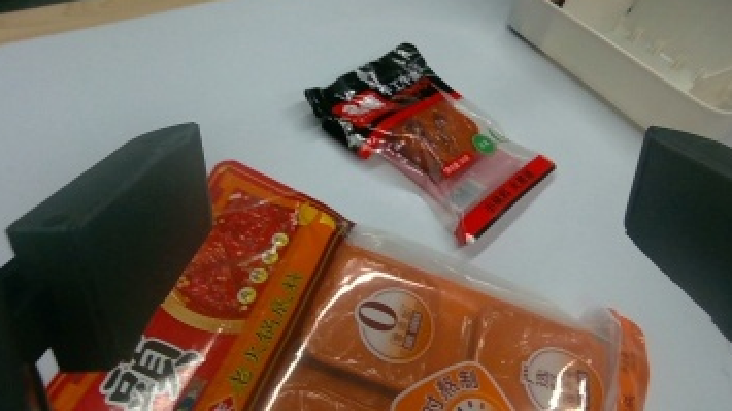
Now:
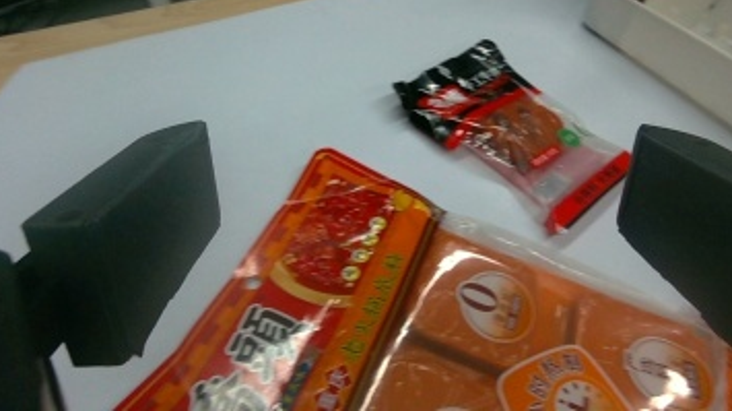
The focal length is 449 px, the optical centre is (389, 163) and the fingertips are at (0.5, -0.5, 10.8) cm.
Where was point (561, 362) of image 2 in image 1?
[458, 380]
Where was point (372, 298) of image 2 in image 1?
[266, 322]
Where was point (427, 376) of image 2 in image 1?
[318, 405]
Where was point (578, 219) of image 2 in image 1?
[488, 228]
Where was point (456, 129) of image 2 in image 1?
[370, 137]
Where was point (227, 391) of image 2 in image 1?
out of view
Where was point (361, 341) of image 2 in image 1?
[250, 370]
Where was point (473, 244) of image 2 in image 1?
[377, 259]
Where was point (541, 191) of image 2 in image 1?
[454, 199]
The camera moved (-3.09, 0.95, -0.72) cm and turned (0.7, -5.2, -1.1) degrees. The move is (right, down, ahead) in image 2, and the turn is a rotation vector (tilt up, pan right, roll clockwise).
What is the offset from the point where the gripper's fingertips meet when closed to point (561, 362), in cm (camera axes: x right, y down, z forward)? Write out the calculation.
In image 1: (458, 380)
Lens distortion: small
With the camera's turn undone = (458, 380) rotated by (-0.7, 5.2, 1.1) degrees = (497, 393)
Parallax in x = 497 - 561 = -64 px
Pixels from centre = 497 - 389 = 108 px
Depth = (focal length * move right - pixels from centre * move ahead) / parallax = (449 * (-3.09) - 108 * (-0.72)) / (-64) = (-1387.41 - (-77.76)) / (-64) = -1309.65 / (-64) = 20.5 cm
Right of the camera = (x - centre x) * depth / focal length = (561 - 389) * 20.5 / 449 = 7.9 cm
Down from the camera = (y - centre y) * depth / focal length = (362 - 163) * 20.5 / 449 = 9.1 cm
From the fingertips = (right, down, depth) - fingertips = (7.9, 9.1, 20.5) - (0.5, -0.5, 10.8) = (7.4, 9.6, 9.7) cm
Would closing now pinch that exact spot? no
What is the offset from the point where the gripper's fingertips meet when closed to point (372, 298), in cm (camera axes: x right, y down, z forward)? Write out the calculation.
In image 1: (266, 322)
Lens distortion: small
With the camera's turn undone = (266, 322) rotated by (-0.7, 5.2, 1.1) degrees = (305, 323)
Parallax in x = 305 - 372 = -67 px
Pixels from centre = 305 - 389 = -84 px
Depth = (focal length * move right - pixels from centre * move ahead) / parallax = (449 * (-3.09) - (-84) * (-0.72)) / (-67) = (-1387.41 - 60.48) / (-67) = -1447.89 / (-67) = 21.6 cm
Right of the camera = (x - centre x) * depth / focal length = (372 - 389) * 21.6 / 449 = -0.8 cm
Down from the camera = (y - centre y) * depth / focal length = (298 - 163) * 21.6 / 449 = 6.5 cm
From the fingertips = (right, down, depth) - fingertips = (-0.8, 6.5, 21.6) - (0.5, -0.5, 10.8) = (-1.3, 7.0, 10.8) cm
Would closing now pinch that exact spot? no
